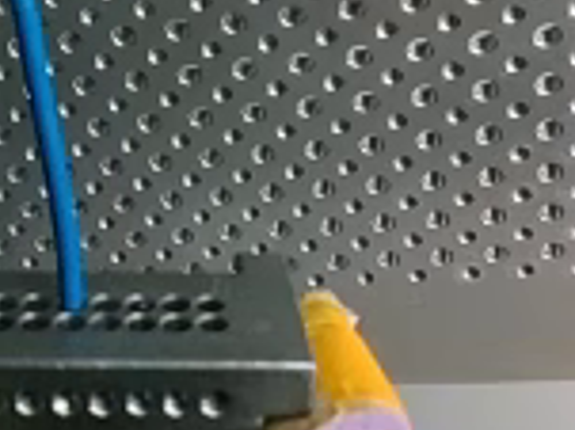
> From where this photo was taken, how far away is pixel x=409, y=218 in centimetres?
45.7 centimetres
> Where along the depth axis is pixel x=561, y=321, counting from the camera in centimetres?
49.2 centimetres
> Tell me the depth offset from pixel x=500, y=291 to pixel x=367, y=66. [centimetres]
-7.4 centimetres
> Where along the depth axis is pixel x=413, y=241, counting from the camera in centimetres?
46.8 centimetres
